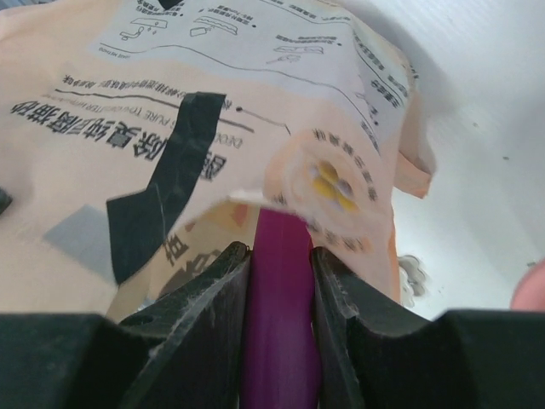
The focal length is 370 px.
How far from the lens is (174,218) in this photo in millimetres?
120

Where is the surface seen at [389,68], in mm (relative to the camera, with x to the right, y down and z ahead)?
(63, -73, 195)

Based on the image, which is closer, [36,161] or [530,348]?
[530,348]

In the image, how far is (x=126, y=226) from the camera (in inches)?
4.74

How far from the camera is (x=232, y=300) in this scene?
3.54 inches

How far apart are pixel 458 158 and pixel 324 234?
176 mm

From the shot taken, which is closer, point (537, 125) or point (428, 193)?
point (537, 125)

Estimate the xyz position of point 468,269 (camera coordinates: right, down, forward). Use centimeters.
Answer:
(16.2, 5.4, 29.5)

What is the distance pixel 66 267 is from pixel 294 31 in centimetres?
13.8

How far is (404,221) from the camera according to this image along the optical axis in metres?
0.31

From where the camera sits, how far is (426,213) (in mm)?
292

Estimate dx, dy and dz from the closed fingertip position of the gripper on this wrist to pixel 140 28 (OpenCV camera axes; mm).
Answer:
(-66, -101, 26)

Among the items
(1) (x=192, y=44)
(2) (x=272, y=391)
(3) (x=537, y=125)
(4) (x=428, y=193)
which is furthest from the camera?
(4) (x=428, y=193)

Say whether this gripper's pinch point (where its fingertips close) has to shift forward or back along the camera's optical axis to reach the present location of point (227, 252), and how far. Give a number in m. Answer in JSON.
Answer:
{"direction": "back", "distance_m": 0.021}

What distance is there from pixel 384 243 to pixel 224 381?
8.9 cm

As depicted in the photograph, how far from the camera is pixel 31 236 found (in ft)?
0.39

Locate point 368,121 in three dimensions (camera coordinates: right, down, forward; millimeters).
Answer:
(43, -37, 164)

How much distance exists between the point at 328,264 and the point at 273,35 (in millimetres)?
116

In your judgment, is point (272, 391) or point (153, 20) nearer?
point (272, 391)

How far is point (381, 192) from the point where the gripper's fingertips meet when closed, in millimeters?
48

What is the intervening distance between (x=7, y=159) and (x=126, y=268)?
65 millimetres

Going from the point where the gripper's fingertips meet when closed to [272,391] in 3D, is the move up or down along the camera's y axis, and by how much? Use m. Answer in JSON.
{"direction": "down", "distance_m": 0.030}

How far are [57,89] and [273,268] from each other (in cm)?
12.2

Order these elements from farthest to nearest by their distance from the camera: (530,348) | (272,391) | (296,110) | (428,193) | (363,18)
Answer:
1. (428,193)
2. (363,18)
3. (296,110)
4. (272,391)
5. (530,348)

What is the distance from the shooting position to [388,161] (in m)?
0.17

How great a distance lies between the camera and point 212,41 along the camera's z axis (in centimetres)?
16.5

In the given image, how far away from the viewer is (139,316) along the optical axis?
2.92 inches
